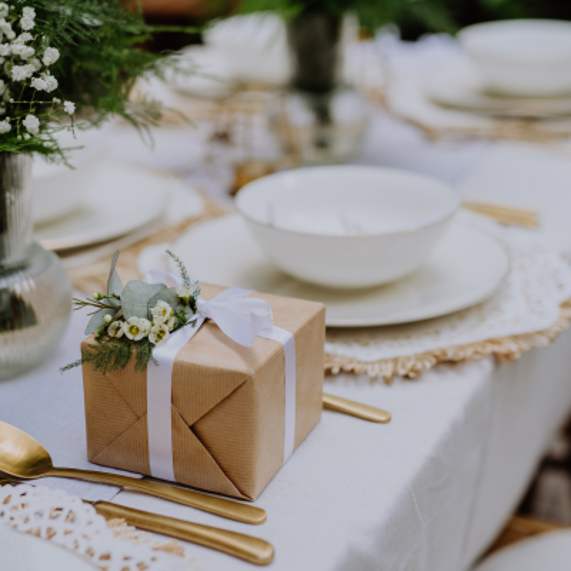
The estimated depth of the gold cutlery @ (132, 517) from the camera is twenty-seven inches.
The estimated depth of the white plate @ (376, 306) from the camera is thirty-six inches.
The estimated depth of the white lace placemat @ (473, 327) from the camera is thirty-five inches.
